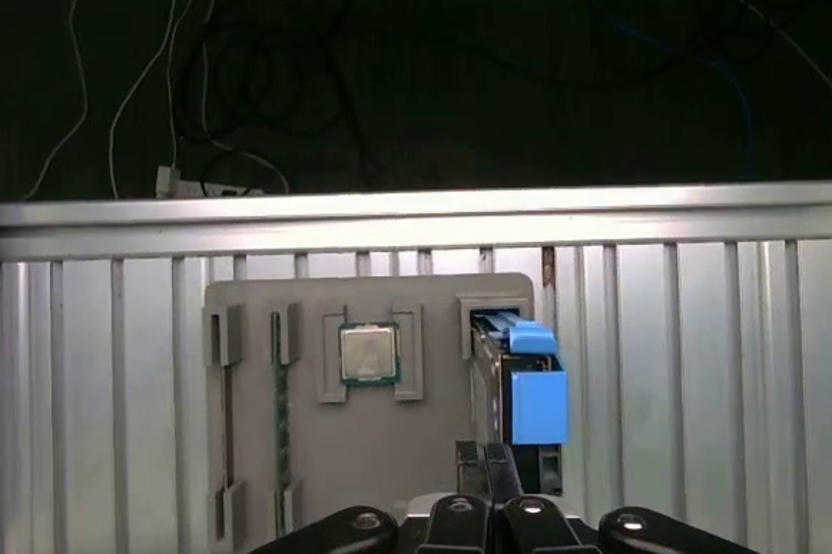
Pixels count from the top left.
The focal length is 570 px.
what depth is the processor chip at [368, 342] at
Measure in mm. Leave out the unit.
344
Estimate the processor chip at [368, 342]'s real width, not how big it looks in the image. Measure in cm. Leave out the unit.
3.4
